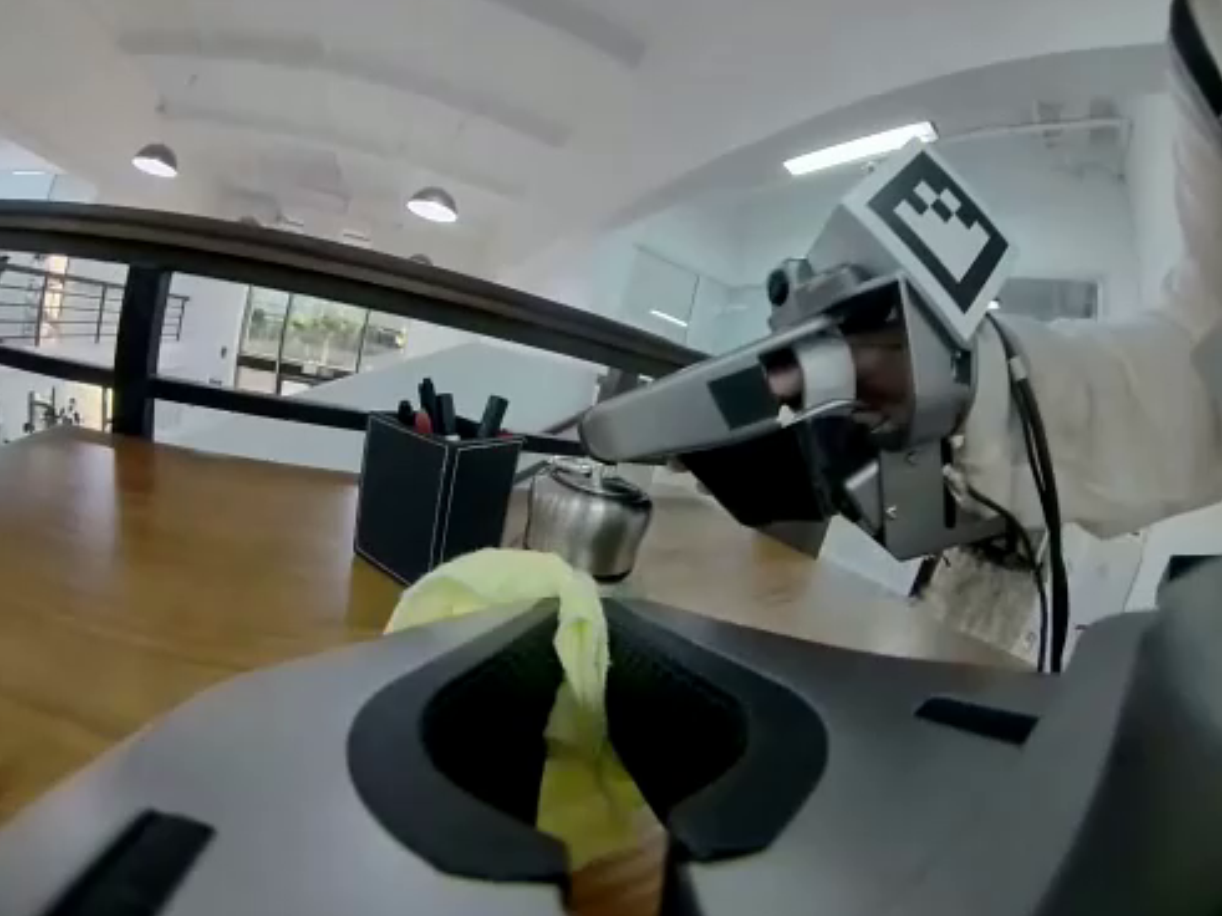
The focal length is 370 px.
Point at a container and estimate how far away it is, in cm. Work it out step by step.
Location: (586, 516)
Edges: (532, 490), (640, 541)
Apparent size = √((640 − 532)² + (541 − 490)²) = 119 px
Physical size ≈ 4.9 cm
Depth = focal length × physical size / apparent size = 370 × 4.9 / 119 = 15.2 cm
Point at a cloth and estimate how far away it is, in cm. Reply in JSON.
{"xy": [583, 653], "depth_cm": 9.2}
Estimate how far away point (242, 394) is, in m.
0.417
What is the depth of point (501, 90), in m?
2.974
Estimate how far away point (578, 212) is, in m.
3.053
